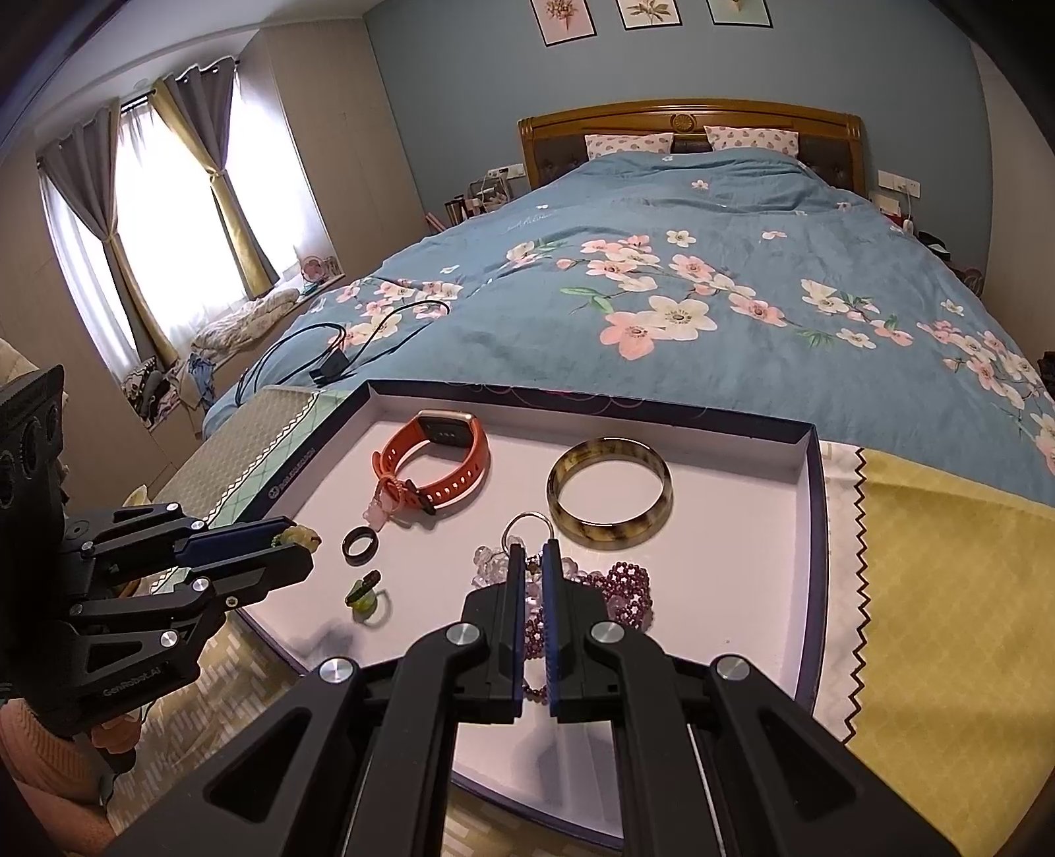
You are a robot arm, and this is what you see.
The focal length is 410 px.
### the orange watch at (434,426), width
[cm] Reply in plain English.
Probably around 8.7cm.

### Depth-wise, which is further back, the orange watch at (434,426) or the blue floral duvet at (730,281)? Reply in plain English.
The farther one is the blue floral duvet.

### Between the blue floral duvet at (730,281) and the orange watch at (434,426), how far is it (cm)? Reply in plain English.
Around 55.7cm.

